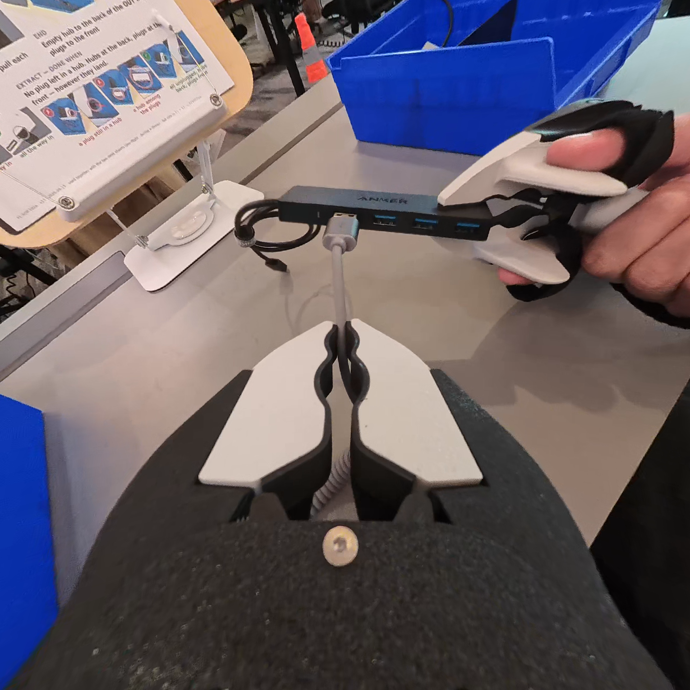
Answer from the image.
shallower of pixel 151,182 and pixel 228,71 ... pixel 228,71
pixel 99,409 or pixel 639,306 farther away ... pixel 99,409
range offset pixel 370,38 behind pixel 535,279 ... 25.2 centimetres
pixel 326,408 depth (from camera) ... 8.1 centimetres
